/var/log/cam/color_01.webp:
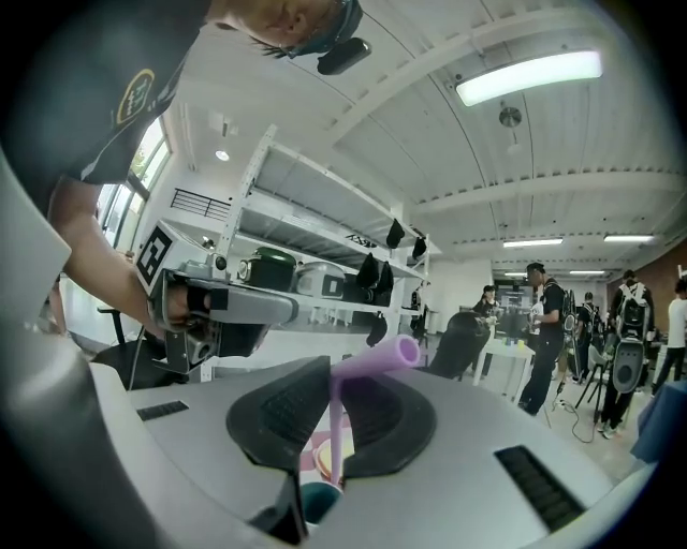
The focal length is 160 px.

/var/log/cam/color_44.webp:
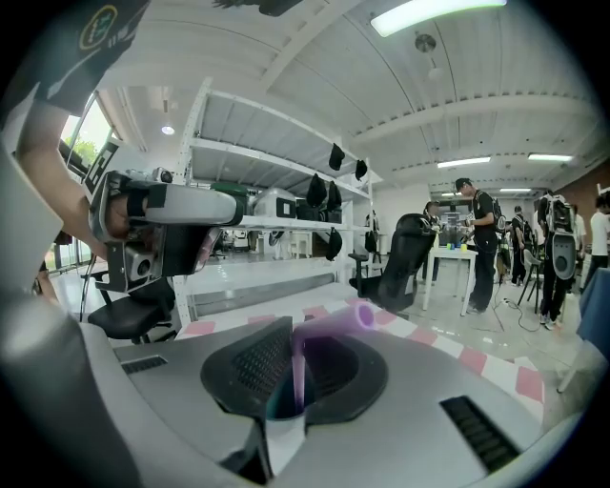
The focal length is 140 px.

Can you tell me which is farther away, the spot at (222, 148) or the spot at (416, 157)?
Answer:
The spot at (416, 157)
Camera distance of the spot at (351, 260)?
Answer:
1.49m
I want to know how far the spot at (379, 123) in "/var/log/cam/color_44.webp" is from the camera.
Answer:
1.89m
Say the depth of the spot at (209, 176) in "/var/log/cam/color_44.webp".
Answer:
1.02m
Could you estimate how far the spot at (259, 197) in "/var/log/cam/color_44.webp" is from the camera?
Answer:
1.04m
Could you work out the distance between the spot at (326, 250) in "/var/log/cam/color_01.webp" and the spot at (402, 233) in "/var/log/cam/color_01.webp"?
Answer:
0.66m
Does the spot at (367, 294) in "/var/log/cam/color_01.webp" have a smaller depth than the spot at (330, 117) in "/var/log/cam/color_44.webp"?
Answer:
Yep
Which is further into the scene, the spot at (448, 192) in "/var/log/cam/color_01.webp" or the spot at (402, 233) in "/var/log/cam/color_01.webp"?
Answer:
The spot at (448, 192) in "/var/log/cam/color_01.webp"
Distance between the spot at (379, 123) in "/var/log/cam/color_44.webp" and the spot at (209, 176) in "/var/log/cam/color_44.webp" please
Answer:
2.70m
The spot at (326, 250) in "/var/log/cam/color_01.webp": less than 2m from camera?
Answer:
Yep
